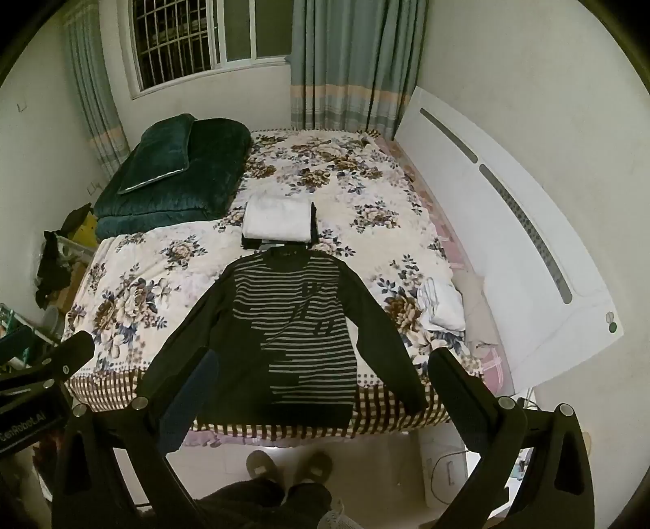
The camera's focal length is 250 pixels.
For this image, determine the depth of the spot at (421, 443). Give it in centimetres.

89.0

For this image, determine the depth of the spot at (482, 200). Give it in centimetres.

87.0

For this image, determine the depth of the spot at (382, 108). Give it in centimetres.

147.8

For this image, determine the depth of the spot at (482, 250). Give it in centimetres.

89.4

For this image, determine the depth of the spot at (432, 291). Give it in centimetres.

79.3

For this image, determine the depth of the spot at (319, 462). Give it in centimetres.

84.6

